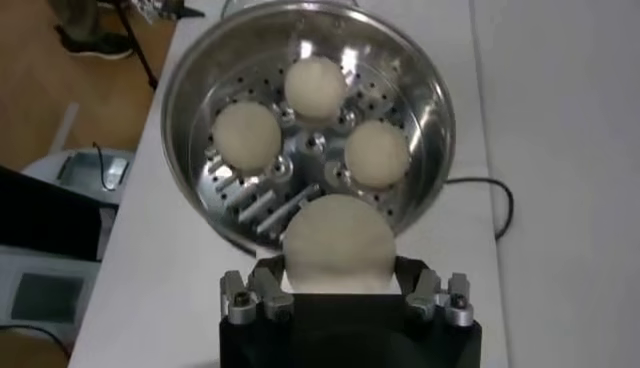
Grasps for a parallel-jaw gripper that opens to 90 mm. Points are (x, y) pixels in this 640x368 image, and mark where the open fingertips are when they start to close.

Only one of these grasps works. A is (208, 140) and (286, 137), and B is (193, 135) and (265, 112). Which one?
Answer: A

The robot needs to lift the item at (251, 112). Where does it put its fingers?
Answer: [[209, 149], [286, 127]]

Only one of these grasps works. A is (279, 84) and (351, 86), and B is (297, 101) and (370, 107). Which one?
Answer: A

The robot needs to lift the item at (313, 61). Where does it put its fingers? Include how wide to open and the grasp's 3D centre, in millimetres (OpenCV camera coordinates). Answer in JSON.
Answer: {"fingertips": [[279, 89], [352, 95]], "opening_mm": 90, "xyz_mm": [-10, -114, 403]}

